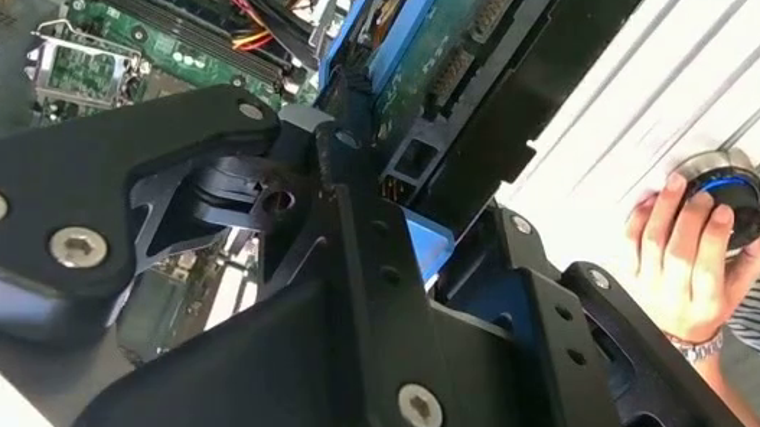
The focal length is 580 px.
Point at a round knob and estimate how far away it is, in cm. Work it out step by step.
Position in the image: (727, 194)
Opposite edges: (702, 153), (752, 239)
Size in pixels = √((752 − 702)² + (239 − 153)²) = 99 px
True size ≈ 7.4 cm
Depth = focal length × true size ÷ size in pixels = 580 × 7.4 ÷ 99 = 43.4 cm
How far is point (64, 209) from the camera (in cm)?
6.9
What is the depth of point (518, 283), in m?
0.097
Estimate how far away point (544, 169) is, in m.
0.469
